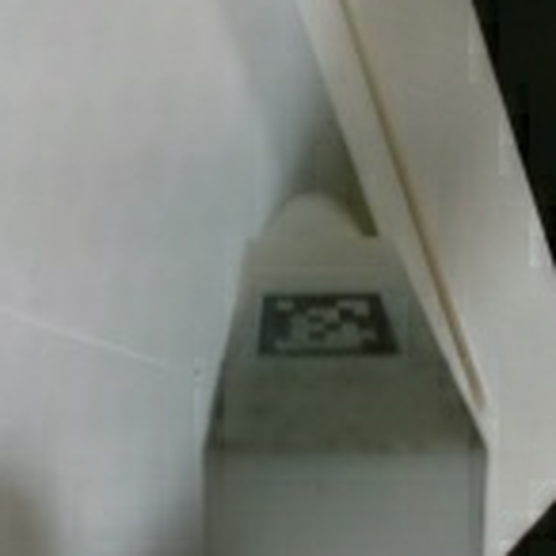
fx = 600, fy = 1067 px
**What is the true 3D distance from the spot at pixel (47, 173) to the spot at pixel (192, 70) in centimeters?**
3.9 cm.

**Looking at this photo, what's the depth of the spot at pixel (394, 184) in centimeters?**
12.6 cm.

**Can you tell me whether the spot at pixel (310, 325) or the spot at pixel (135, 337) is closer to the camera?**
The spot at pixel (310, 325).

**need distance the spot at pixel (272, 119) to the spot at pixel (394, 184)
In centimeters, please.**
3.7 cm.

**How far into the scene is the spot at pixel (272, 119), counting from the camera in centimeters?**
15.0 cm.

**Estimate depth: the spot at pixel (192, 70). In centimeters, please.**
14.9 cm.

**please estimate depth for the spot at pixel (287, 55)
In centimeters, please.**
14.8 cm.

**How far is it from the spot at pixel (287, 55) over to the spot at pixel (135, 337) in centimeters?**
5.6 cm.

